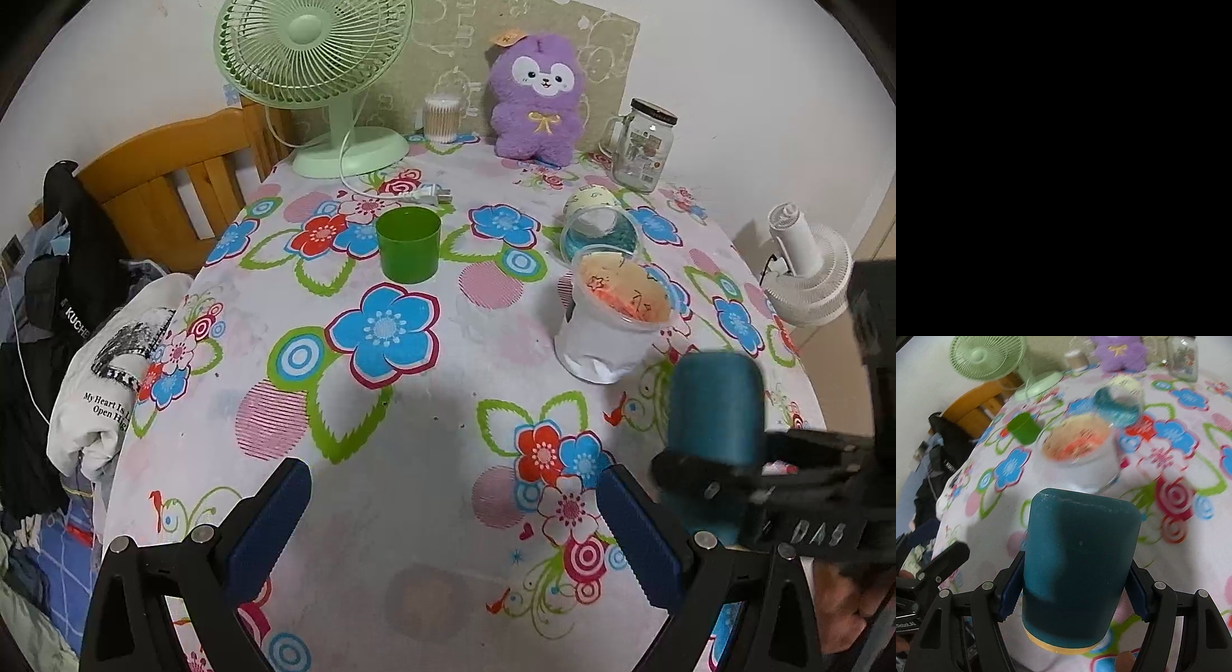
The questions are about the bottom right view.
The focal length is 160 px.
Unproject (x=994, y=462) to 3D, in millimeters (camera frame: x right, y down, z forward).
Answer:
(-145, -87, 304)

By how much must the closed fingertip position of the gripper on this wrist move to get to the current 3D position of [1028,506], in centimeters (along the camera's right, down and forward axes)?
(-5.8, -4.0, 9.0)

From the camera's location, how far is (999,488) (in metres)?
0.26

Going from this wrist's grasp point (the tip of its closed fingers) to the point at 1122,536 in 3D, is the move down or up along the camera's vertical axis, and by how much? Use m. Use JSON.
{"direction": "up", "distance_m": 0.027}

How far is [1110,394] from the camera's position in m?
0.18

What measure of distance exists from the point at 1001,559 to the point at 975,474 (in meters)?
0.23

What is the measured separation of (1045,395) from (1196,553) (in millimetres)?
456

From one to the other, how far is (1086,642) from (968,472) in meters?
0.41

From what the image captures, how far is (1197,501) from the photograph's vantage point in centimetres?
12.8

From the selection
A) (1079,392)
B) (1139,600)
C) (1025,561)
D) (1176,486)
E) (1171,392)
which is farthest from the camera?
(1079,392)

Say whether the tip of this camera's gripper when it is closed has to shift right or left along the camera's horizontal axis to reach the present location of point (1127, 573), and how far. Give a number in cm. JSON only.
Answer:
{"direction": "right", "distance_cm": 2.9}

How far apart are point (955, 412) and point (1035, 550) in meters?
0.99

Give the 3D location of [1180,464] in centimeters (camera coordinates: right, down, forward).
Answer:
(14.0, -5.0, 15.0)

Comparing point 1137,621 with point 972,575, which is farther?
point 972,575

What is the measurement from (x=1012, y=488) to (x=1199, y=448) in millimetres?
285

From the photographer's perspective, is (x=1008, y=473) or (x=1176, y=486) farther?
(x=1008, y=473)

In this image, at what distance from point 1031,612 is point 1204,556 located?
16.3cm

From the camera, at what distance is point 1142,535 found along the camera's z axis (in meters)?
0.14

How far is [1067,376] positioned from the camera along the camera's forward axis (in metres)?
0.38

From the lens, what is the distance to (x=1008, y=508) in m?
0.23

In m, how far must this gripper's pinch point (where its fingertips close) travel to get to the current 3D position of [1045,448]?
0.11

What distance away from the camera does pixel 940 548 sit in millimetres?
290

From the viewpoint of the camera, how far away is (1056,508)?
0.08 m

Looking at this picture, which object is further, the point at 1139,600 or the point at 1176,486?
the point at 1176,486

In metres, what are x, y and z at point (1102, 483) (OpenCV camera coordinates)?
(0.038, -0.021, 0.157)

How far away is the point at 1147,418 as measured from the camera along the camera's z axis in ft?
0.64

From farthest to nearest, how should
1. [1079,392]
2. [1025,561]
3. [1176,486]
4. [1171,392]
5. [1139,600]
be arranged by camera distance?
[1079,392] → [1171,392] → [1176,486] → [1025,561] → [1139,600]
